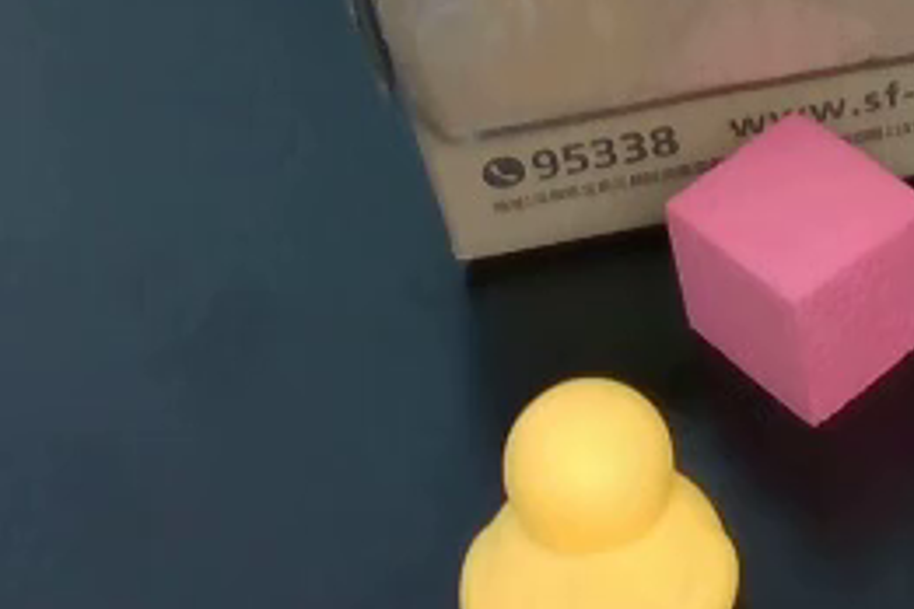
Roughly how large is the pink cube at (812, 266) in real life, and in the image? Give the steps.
Physical size: about 4.8 cm
Endpoints: (729, 162), (890, 364)
Size in the image = sqrt((890 - 729)^2 + (364 - 162)^2) = 258 px
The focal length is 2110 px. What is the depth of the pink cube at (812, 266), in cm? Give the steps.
Depth = focal length * physical size / size in the image = 2110 * 4.8 / 258 = 39.3 cm
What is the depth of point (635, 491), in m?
0.34
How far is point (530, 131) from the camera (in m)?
0.41
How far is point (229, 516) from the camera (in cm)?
39.1
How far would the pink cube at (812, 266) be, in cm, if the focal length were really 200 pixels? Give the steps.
Depth = focal length * physical size / size in the image = 200 * 4.8 / 258 = 3.7 cm
